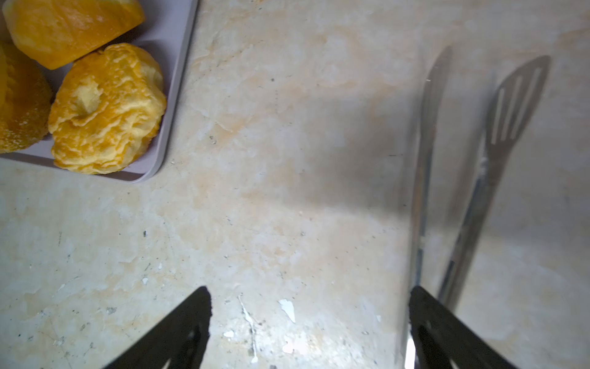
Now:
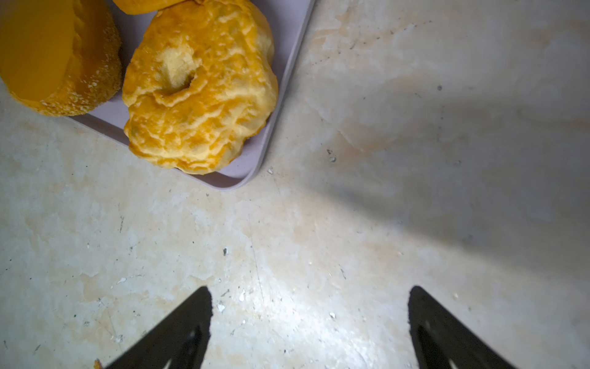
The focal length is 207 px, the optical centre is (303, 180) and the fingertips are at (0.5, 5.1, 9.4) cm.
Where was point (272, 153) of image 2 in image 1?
[172, 149]
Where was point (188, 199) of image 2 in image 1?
[114, 200]
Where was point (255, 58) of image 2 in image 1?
[141, 81]
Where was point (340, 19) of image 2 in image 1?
[208, 49]
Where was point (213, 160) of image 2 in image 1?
[120, 158]
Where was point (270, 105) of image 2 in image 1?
[158, 111]
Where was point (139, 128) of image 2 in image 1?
[60, 146]
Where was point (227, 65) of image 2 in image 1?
[121, 89]
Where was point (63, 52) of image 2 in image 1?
out of view
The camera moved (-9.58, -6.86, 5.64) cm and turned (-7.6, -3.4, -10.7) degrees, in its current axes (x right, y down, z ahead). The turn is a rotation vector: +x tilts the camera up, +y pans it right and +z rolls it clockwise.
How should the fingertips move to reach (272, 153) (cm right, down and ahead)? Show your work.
Match in image 1: (172, 149)
Lens distortion: small
With the camera's turn undone = (172, 149) rotated by (7.6, 3.4, 10.7) degrees = (195, 99)
Shift in x = 195 − 272 = -77 px
Pixels from centre = 195 − 303 = -108 px
Depth = (focal length × move right − pixels from centre × move ahead) / shift = (207 × (-9.58) − (-108) × 5.64) / (-77) = (-1983.06 − (-609.12)) / (-77) = -1373.94 / (-77) = 17.8 cm
Right of the camera ≈ -2.7 cm
Down from the camera ≈ -2.1 cm
Offset = (right, down, depth) − fingertips = (-2.7, -2.1, 17.8) − (0.5, 5.1, 9.4) = (-3.2, -7.2, 8.4) cm
Would the fingertips close on that exact spot? no
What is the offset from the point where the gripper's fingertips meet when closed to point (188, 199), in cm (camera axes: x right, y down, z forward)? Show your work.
Match in image 1: (114, 200)
Lens distortion: small
With the camera's turn undone = (114, 200) rotated by (7.6, 3.4, 10.7) degrees = (136, 140)
Shift in y = 140 − 199 = -59 px
Pixels from centre = 140 − 180 = -40 px
Depth = (focal length × move down − pixels from centre × move ahead) / shift = (207 × (-6.86) − (-40) × 5.64) / (-59) = (-1420.02 − (-225.6)) / (-59) = -1194.42 / (-59) = 20.2 cm
Right of the camera ≈ -11.4 cm
Down from the camera ≈ 1.7 cm
Offset = (right, down, depth) − fingertips = (-11.4, 1.7, 20.2) − (0.5, 5.1, 9.4) = (-11.9, -3.4, 10.8) cm
Would the fingertips close on that exact spot? no
